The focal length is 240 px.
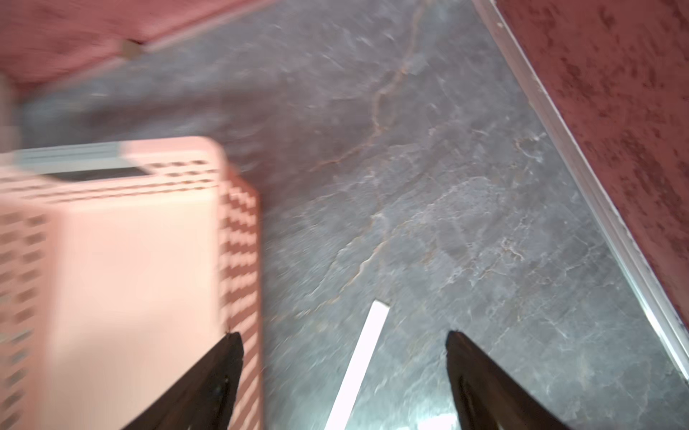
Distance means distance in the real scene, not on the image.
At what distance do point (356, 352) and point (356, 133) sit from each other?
18.7cm

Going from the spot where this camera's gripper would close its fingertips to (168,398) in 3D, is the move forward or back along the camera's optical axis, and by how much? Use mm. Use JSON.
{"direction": "back", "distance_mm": 37}

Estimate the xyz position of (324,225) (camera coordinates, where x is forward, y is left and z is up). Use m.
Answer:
(0.225, 0.014, -0.013)

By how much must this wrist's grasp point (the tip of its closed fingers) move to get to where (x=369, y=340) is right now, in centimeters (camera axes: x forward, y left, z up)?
(11.3, -2.0, -5.4)

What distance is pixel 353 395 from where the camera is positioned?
0.659 feet

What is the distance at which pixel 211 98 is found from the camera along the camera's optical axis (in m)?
0.25

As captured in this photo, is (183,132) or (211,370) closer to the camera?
(211,370)

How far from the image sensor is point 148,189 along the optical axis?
20.6cm

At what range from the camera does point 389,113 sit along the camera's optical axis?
241 mm

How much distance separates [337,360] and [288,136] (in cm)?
19.7

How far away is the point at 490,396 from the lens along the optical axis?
0.06 meters

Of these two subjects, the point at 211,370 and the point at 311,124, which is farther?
the point at 311,124

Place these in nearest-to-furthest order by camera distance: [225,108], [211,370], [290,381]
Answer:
1. [211,370]
2. [290,381]
3. [225,108]

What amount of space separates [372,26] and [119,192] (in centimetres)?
28.7

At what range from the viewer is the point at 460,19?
10.04 inches

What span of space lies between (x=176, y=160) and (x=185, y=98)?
0.13 m

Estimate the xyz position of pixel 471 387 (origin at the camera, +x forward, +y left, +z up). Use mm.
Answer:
(74, -41, -51)

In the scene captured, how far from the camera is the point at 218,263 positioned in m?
0.14

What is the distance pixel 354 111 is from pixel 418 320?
19.3 cm

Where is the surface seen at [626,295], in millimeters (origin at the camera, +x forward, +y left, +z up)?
(205, -243, -67)

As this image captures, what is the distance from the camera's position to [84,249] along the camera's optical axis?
228 millimetres

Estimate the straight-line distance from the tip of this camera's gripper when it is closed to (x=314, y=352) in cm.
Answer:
13.2

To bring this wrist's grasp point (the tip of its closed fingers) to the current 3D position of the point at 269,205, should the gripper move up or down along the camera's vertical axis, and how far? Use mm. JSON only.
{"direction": "up", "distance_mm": 55}

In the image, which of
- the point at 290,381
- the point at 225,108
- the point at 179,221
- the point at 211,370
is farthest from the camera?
the point at 225,108

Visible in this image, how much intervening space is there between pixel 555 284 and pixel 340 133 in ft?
0.75

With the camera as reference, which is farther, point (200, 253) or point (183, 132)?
point (183, 132)

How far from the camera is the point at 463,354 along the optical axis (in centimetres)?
7.6
